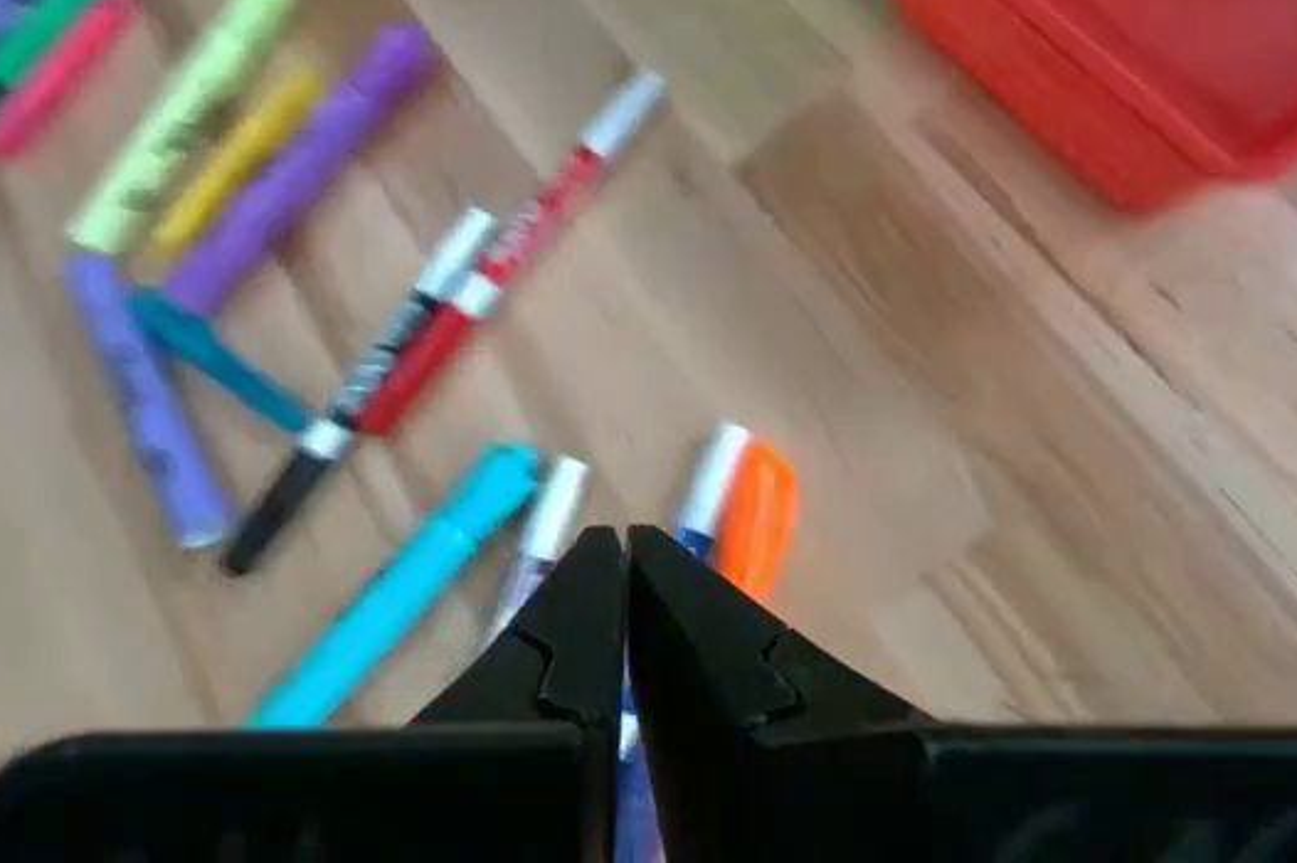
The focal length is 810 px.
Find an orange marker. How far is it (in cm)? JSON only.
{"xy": [760, 519], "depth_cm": 20.3}
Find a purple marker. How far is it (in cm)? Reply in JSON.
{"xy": [267, 210], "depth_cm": 26.3}
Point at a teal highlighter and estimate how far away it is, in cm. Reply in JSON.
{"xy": [496, 484], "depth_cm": 22.3}
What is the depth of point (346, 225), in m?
0.270
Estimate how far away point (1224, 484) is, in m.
0.179
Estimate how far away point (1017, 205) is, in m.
0.204
